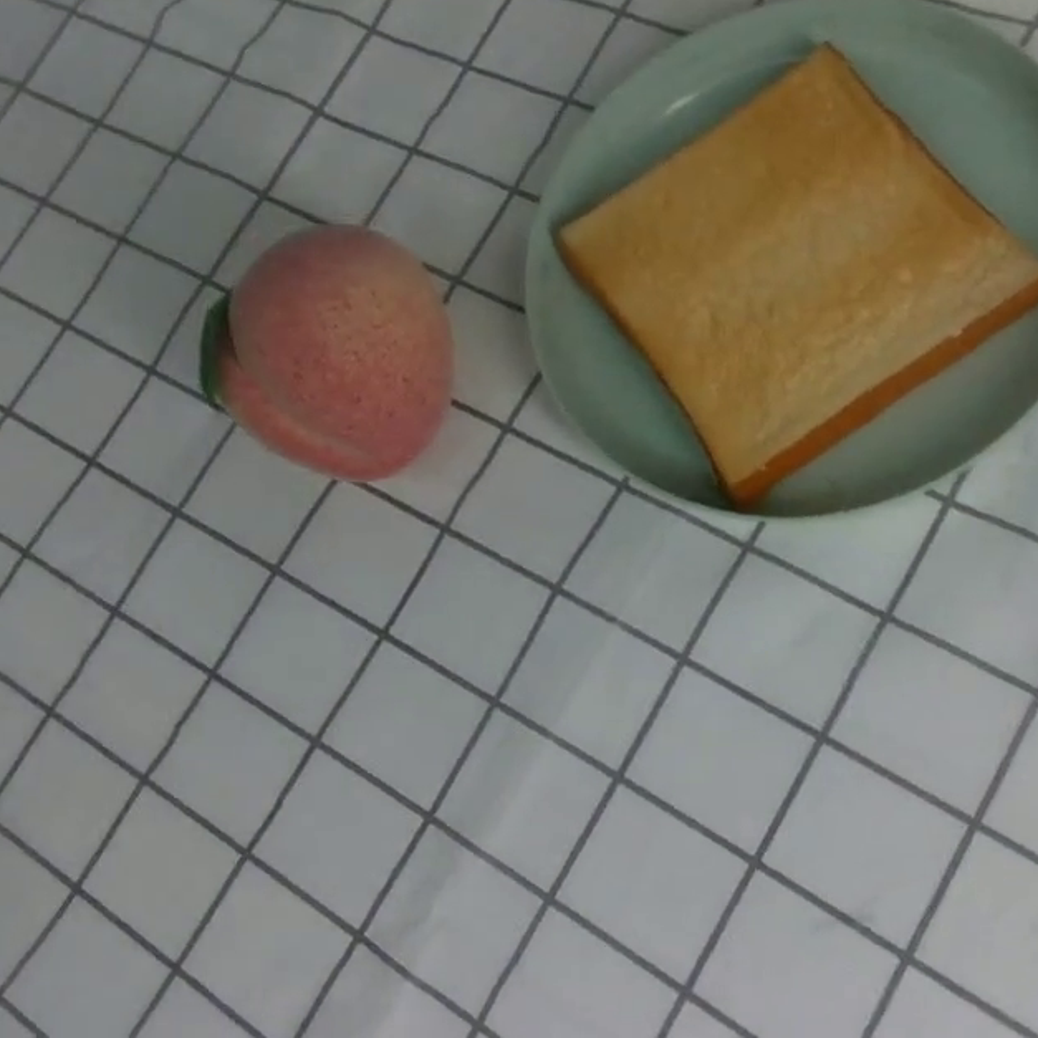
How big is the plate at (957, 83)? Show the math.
Real span ≈ 18.6 cm
Edge pixels: (609, 463), (1021, 51)
Apparent span = √((1021 - 609)² + (463 - 51)²) = 583 px
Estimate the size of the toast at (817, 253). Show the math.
Real span ≈ 11.0 cm
Edge pixels: (654, 368), (941, 166)
Apparent span = √((941 - 654)² + (368 - 166)²) = 351 px
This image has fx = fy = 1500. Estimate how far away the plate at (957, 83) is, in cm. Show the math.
Depth = focal length × real span / apparent span = 1500 × 18.6 / 583 = 47.9 cm
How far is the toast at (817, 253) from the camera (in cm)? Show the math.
Depth = focal length × real span / apparent span = 1500 × 11.0 / 351 = 47.0 cm
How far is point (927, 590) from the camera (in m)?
0.44
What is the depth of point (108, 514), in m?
0.55
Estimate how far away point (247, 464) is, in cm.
53.9
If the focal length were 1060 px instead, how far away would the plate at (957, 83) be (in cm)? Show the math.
Depth = focal length × real span / apparent span = 1060 × 18.6 / 583 = 33.8 cm
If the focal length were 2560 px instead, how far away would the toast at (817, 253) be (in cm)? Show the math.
Depth = focal length × real span / apparent span = 2560 × 11.0 / 351 = 80.2 cm
